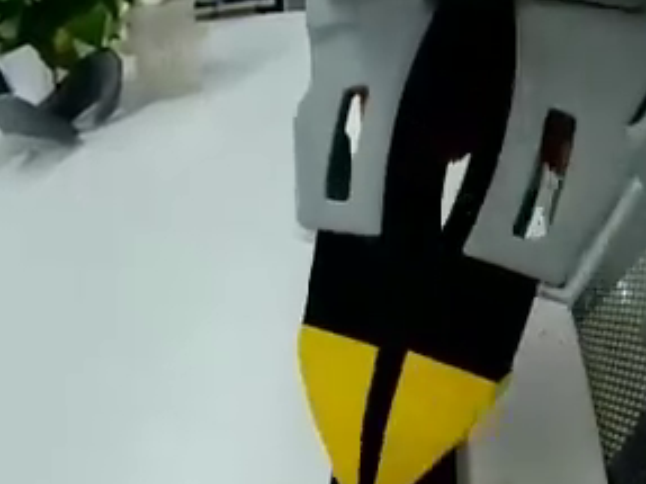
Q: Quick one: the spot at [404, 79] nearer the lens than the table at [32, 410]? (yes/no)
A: yes
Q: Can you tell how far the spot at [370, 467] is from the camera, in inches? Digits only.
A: 4.3
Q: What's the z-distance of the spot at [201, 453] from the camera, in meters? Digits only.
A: 0.149
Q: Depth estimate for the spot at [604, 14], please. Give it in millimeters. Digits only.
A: 76
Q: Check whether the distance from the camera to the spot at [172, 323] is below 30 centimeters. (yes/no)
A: yes
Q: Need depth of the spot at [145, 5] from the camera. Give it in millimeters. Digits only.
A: 474
